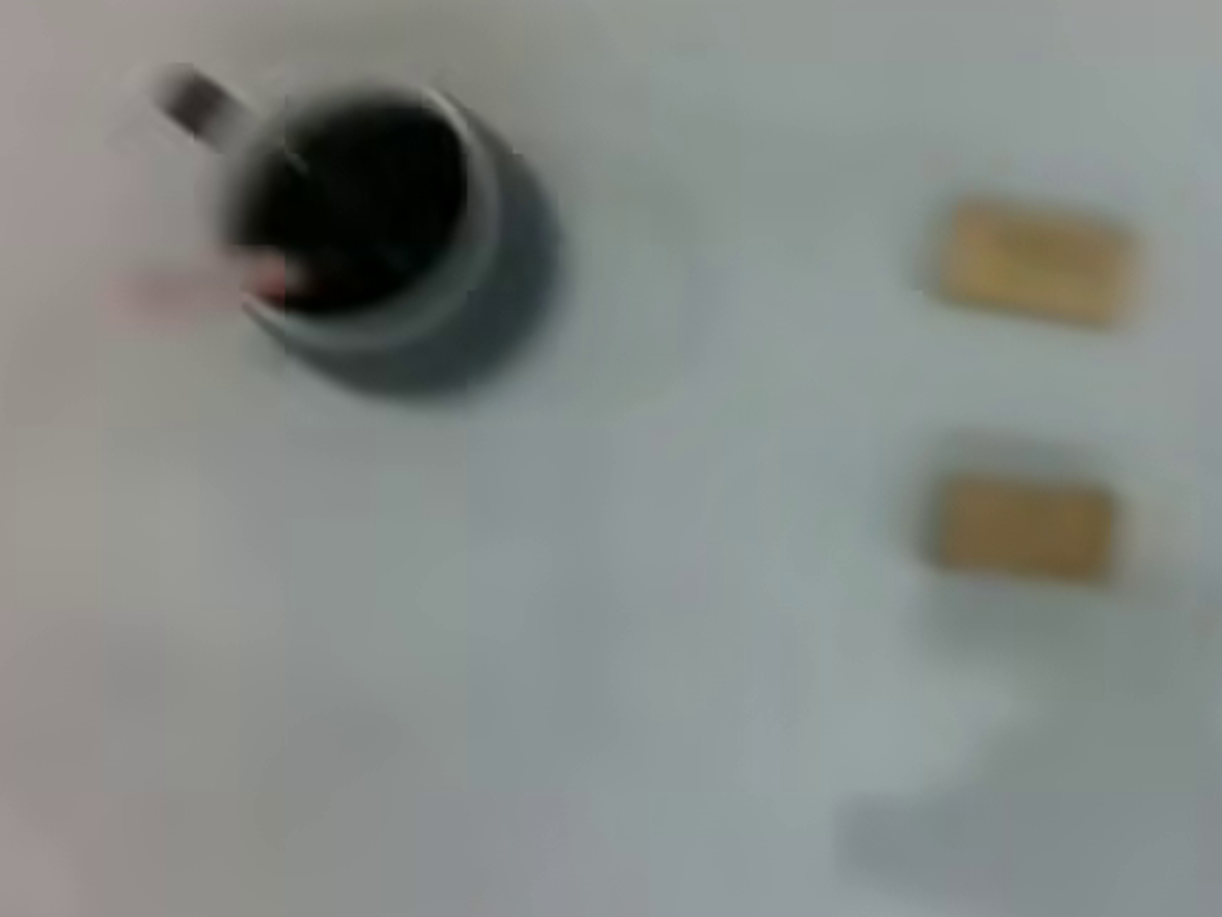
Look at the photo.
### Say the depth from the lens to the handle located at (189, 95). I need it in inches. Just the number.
22.7

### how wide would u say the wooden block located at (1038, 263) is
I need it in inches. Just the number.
1.4

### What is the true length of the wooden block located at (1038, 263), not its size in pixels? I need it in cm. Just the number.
6.1

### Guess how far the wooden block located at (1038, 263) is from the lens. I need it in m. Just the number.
0.574

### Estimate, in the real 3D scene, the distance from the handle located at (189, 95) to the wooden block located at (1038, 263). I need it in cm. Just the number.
28.5

